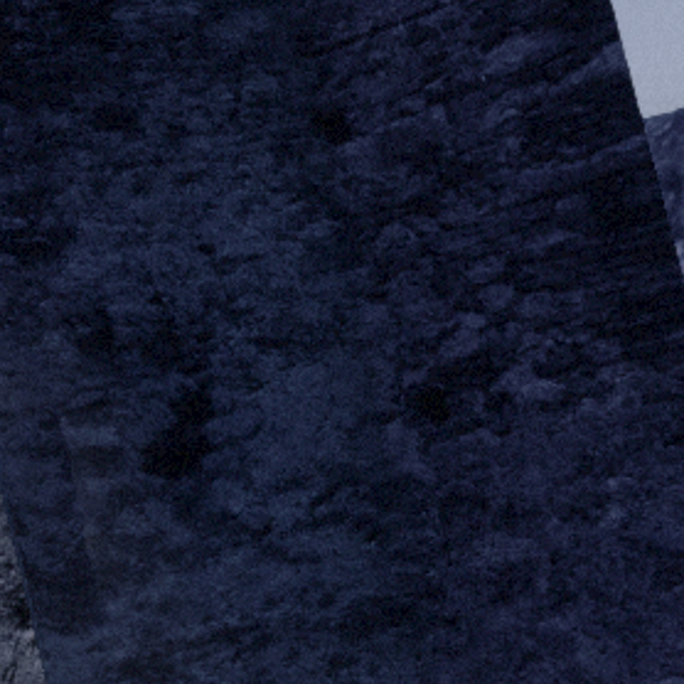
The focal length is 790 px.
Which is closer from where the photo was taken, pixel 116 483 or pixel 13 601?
pixel 13 601

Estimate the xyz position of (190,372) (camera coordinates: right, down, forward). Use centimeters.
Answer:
(-76, 16, 379)

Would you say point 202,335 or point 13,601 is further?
point 202,335

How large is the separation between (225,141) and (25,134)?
0.97 m

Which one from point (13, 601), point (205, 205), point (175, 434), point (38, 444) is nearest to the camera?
point (13, 601)

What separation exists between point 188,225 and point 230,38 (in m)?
1.01

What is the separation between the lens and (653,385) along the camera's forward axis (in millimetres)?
3884

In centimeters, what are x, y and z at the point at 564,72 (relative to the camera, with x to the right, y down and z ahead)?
(99, -121, 401)

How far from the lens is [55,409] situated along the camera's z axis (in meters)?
3.51

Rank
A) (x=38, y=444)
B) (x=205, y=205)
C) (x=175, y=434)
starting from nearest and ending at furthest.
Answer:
(x=38, y=444) → (x=175, y=434) → (x=205, y=205)

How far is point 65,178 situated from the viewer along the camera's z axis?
3712mm

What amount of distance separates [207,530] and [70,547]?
0.66 meters

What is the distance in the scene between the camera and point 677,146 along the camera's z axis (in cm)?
702

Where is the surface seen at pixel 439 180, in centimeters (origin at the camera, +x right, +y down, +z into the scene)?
(45, -77, 415)

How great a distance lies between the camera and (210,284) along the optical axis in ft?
12.8

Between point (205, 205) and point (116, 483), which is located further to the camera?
point (205, 205)

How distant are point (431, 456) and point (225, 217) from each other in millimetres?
1596

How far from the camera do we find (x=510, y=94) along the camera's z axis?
4.07 meters

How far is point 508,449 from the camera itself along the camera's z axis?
400 cm

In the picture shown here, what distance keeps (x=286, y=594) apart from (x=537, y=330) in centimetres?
177

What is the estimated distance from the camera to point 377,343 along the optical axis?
4170mm

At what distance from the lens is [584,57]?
399 centimetres

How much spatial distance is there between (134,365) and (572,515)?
2228mm
